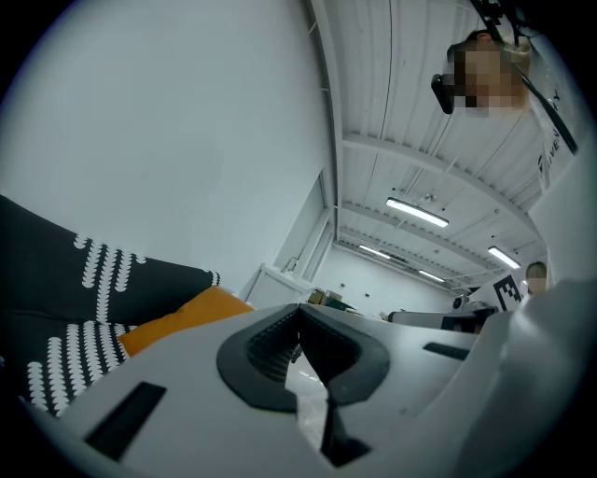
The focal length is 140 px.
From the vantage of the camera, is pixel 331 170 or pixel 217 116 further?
pixel 331 170

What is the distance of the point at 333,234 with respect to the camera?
15.352 feet

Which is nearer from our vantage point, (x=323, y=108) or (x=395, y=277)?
(x=323, y=108)

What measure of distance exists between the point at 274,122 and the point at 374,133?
56.97 inches

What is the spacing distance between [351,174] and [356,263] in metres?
3.46

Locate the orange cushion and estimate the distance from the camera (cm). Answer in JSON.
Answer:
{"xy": [182, 316], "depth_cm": 37.2}

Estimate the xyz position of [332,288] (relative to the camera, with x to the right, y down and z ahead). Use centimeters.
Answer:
(122.5, 188.3, 478.5)

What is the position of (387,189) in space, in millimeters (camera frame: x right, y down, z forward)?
(1676, -877, 2311)

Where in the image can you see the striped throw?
(65,364)

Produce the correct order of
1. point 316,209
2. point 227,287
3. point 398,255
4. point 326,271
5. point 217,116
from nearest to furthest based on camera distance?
point 217,116 < point 227,287 < point 316,209 < point 398,255 < point 326,271

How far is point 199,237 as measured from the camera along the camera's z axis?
68.8 cm

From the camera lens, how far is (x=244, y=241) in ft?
3.44

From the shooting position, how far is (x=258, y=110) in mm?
687

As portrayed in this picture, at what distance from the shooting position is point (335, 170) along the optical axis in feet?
8.25

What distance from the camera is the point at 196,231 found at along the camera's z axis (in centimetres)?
66.2

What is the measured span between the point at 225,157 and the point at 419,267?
5.97 m

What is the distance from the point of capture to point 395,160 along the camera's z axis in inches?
66.19

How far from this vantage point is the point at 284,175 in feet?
3.94

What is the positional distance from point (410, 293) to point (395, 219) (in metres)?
3.29
